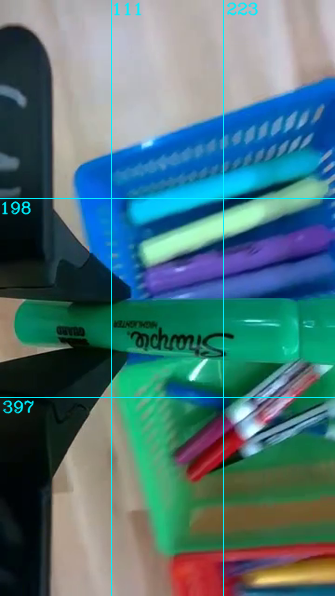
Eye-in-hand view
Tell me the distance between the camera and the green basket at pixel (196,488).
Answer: 202 mm.
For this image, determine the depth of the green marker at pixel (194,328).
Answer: 78 mm.
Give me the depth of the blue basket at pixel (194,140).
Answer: 156 mm.
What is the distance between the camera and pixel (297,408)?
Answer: 191 mm.
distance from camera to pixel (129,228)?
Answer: 204 mm.
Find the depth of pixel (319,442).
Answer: 200 mm.
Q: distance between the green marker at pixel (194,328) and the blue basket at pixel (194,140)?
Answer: 119 mm.
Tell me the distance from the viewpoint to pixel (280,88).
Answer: 194 mm.
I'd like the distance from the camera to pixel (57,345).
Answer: 96 mm.
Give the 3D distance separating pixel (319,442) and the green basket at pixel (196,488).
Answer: 88 mm.
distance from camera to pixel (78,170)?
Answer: 160 mm.
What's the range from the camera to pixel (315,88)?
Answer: 138 mm.
